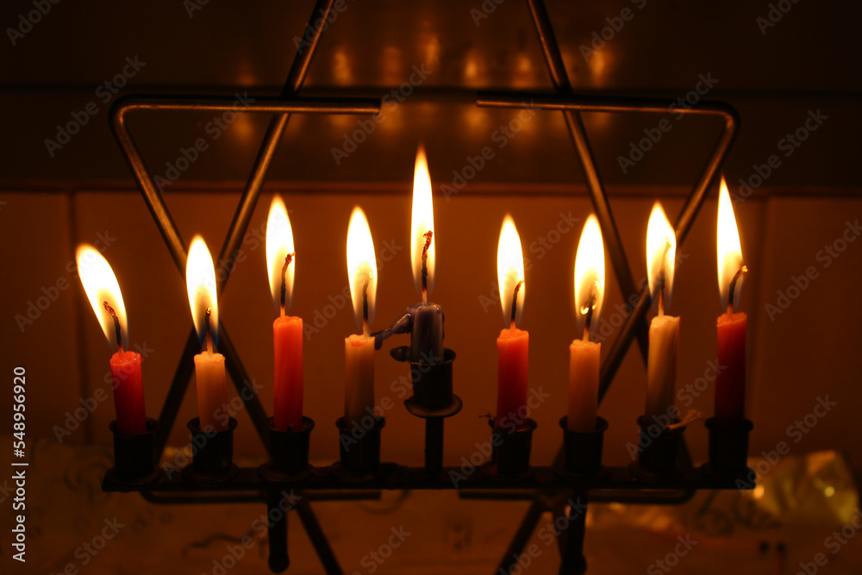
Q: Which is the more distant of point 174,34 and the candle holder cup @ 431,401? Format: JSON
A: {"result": "point 174,34"}
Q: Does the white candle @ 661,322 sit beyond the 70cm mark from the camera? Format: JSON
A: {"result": false}
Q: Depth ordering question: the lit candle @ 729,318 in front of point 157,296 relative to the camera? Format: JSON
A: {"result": true}
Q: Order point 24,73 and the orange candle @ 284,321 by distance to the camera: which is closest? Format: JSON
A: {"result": "orange candle @ 284,321"}
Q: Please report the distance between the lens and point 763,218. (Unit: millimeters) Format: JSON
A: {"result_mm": 381}
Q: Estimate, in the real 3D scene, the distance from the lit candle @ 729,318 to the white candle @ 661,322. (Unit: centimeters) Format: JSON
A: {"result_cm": 2.0}
